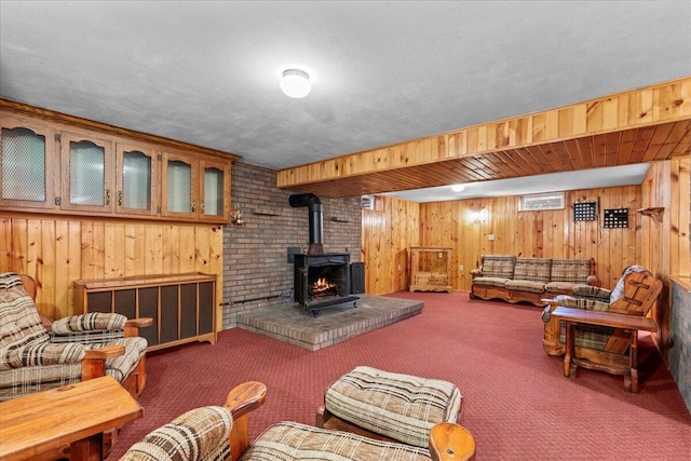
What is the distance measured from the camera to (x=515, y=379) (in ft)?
9.41

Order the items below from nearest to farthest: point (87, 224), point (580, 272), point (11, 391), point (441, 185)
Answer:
point (11, 391) → point (87, 224) → point (441, 185) → point (580, 272)

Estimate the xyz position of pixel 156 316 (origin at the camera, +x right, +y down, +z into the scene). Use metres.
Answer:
(-1.86, 0.85, 3.22)

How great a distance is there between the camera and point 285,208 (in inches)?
199

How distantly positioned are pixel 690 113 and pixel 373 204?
17.1ft

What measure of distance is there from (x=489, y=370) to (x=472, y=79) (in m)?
2.52

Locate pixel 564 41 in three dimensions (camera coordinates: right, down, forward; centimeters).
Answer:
(115, -99, 172)

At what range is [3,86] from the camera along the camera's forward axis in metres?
2.30

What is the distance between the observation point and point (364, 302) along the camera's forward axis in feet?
17.3

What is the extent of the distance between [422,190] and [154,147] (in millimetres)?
4753

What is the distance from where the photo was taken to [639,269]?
307 cm

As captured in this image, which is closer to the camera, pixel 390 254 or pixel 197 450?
pixel 197 450

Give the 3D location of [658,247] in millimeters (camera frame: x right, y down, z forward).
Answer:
(3662, 202, 3838)

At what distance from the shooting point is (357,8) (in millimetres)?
1502

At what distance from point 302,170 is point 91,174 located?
91.6 inches

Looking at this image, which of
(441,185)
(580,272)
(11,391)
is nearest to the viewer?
(11,391)

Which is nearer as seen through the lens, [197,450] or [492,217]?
[197,450]

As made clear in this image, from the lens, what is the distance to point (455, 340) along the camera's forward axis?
3.96m

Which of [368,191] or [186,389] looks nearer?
[186,389]

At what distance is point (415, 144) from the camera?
340cm

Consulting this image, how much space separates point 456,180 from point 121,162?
3.79 meters

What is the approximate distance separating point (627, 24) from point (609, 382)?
277 cm

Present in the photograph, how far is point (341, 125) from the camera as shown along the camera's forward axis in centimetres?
299
